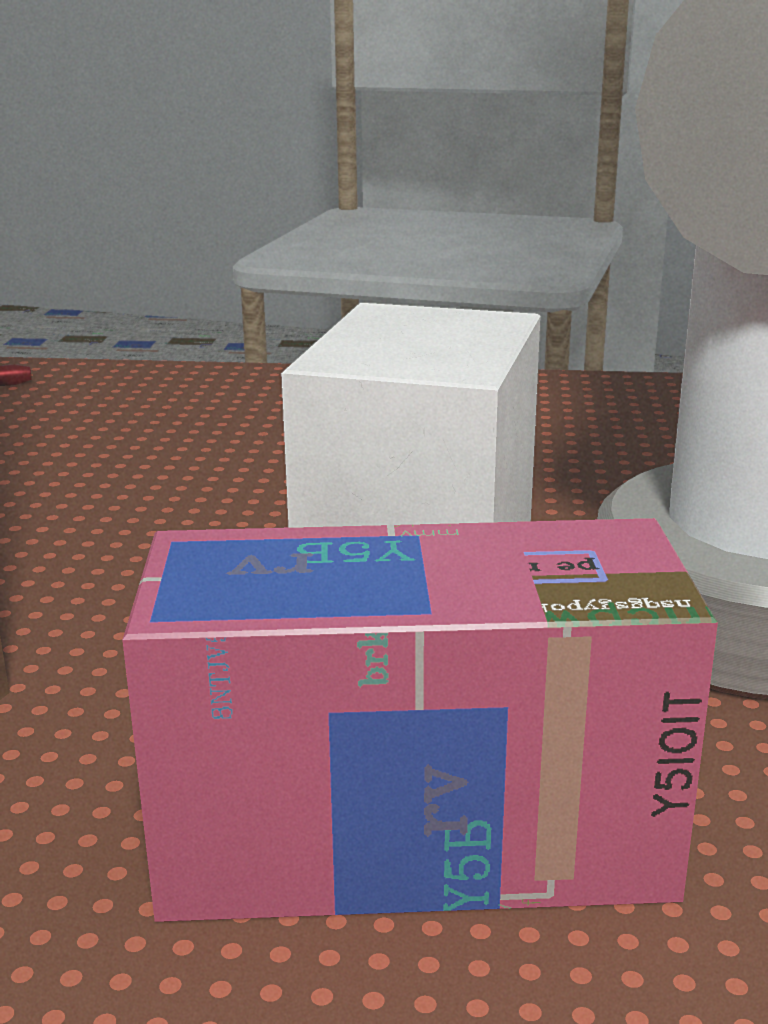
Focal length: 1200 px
**Question:** Using depth, how far is the point at x=135, y=823 from the box @ x=417, y=717, in millimetres? Digits only.
**Answer:** 90

**Question:** Looking at this photo, what's the depth of the point at x=479, y=494, in millimetres? Digits only.
**Answer:** 307

**Question:** Depth to the box @ x=417, y=717, please. In millimetres, please. Digits only.
**Answer:** 238

**Question:** How far does the point at x=129, y=815 lie from the point of view of this shot, in millimetres? Digits only.
**Answer:** 290

**Question:** What depth does the camera see the point at x=135, y=823 at, in millimetres? Digits only.
**Answer:** 287

**Question:** depth of the point at x=696, y=445
In millimetres, please. Digits only.
**Answer:** 338

**Question:** does the point at x=143, y=793 sit further than 300 millimetres away from the lens
**Answer:** nope

**Question:** What's the camera's distance to the point at x=409, y=1006, in millimetres? Digits only.
**Answer:** 236

